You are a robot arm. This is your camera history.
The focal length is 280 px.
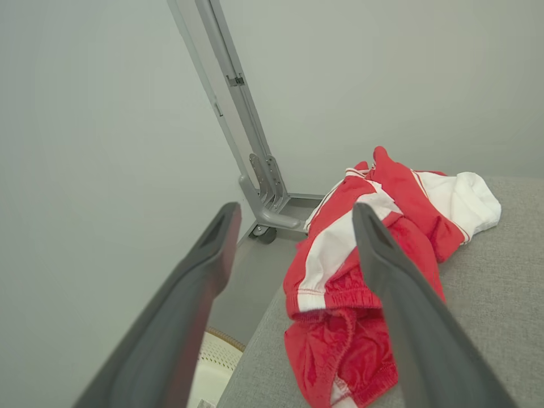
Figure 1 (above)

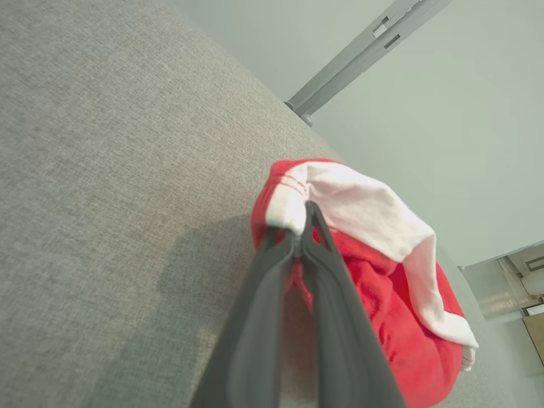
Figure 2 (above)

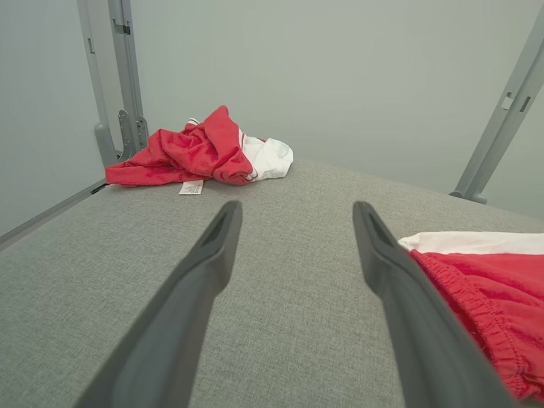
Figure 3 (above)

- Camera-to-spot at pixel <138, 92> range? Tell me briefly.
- I'd say 761 millimetres.
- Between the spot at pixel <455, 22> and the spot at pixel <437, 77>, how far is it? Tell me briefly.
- Somewhere around 105 millimetres.
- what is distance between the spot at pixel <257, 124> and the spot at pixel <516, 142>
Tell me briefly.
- Around 608 millimetres.
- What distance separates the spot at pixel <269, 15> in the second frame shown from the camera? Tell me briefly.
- Maybe 476 millimetres.
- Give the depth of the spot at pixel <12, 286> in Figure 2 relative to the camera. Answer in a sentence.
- The camera is 93 millimetres from the spot at pixel <12, 286> in Figure 2.
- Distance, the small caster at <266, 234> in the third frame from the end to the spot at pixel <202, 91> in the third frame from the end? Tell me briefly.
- It comes to 401 millimetres.
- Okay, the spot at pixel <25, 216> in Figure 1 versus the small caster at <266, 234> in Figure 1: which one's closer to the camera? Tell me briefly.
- The spot at pixel <25, 216> in Figure 1, it seems.
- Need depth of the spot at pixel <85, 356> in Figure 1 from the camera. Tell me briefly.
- 462 millimetres.
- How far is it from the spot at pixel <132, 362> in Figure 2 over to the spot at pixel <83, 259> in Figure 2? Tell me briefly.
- Somewhere around 44 millimetres.
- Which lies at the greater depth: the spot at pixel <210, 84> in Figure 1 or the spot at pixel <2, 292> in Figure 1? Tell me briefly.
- I think the spot at pixel <210, 84> in Figure 1.
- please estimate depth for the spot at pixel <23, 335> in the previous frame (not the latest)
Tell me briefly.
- That's 90 millimetres.
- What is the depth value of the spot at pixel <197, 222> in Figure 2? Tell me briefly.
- The depth is 154 millimetres.
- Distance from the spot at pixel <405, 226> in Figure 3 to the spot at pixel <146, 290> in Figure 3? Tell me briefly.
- 275 millimetres
